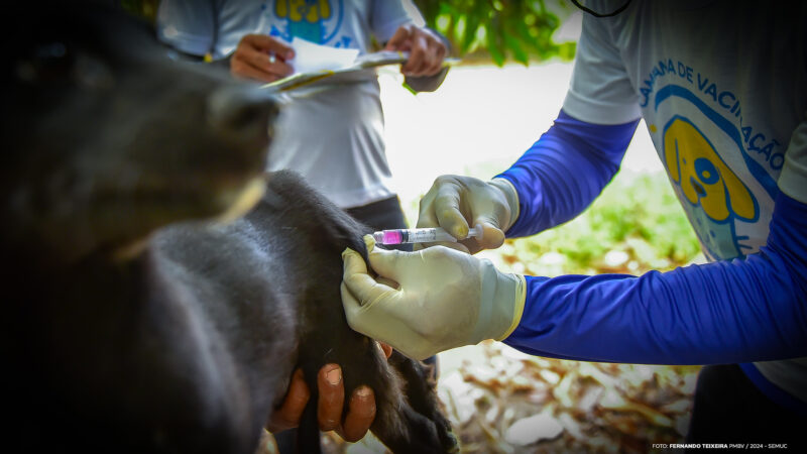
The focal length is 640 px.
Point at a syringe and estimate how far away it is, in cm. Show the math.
Location: (421, 235)
Endpoints: (373, 237), (481, 232)
Size in pixels = √((481 − 373)² + (237 − 232)²) = 108 px
Real size ≈ 12.2 cm
Distance = focal length × real size ÷ size in pixels = 640 × 12.2 ÷ 108 = 72.3 cm
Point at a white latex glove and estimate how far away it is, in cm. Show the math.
Location: (429, 298)
Endpoints: (342, 290), (522, 308)
Size in pixels = √((522 − 342)² + (308 − 290)²) = 181 px
Real size ≈ 17.4 cm
Distance = focal length × real size ÷ size in pixels = 640 × 17.4 ÷ 181 = 61.5 cm
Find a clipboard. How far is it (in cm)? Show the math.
Location: (346, 73)
Endpoints: (261, 87), (457, 59)
Size in pixels = √((457 − 261)² + (87 − 59)²) = 198 px
Real size ≈ 25.3 cm
Distance = focal length × real size ÷ size in pixels = 640 × 25.3 ÷ 198 = 81.8 cm
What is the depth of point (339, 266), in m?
0.656
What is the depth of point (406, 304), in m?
0.604
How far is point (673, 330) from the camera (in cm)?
58.9
